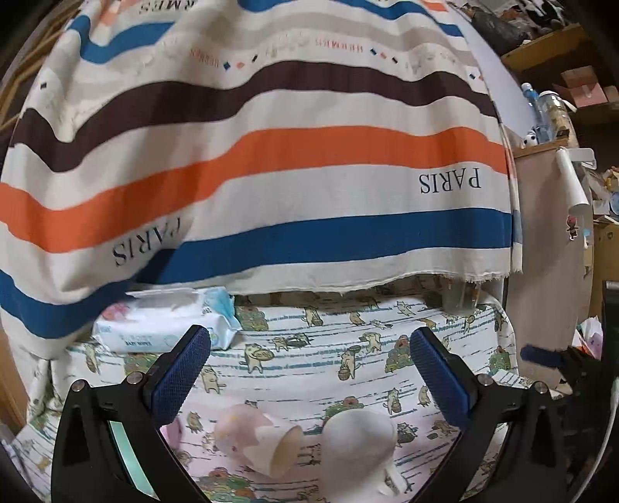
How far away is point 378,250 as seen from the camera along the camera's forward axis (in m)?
0.352

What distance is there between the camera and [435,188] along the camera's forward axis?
36.4cm

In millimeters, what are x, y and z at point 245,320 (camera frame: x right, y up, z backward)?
(-106, -104, -378)

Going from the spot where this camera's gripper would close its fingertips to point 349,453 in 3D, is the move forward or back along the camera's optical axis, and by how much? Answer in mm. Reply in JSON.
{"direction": "forward", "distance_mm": 29}

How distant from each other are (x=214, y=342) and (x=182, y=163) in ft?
0.828

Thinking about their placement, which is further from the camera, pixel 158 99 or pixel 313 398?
pixel 313 398

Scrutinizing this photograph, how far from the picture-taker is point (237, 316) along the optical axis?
38.3 centimetres

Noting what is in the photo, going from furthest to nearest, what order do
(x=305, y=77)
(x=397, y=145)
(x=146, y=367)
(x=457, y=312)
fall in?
(x=457, y=312)
(x=397, y=145)
(x=305, y=77)
(x=146, y=367)

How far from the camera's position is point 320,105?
12.04 inches

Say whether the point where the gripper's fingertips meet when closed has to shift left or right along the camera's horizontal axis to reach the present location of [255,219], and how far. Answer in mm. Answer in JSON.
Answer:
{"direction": "left", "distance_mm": 76}

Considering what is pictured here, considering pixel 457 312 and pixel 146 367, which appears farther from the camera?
pixel 457 312

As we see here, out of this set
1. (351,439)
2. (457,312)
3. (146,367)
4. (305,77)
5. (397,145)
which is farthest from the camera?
(457,312)

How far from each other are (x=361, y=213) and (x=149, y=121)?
0.320m

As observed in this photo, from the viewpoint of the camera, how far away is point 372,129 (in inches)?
12.77

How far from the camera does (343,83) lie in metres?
0.305

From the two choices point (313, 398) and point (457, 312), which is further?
point (457, 312)

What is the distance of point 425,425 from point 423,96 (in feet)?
1.899

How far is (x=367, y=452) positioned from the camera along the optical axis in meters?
0.158

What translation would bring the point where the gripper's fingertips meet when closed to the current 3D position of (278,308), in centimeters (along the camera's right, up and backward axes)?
(-5.2, -5.2, -27.5)

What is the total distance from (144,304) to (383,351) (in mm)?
368

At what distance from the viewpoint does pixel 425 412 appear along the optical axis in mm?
314

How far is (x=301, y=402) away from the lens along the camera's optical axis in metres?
0.307

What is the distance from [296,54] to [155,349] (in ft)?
1.600

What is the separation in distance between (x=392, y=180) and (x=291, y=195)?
160mm

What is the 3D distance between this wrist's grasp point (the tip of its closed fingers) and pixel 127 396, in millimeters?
100

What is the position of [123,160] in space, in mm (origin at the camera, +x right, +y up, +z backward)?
(-216, 115, -197)

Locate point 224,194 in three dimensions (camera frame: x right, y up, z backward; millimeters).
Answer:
(-116, 89, -306)
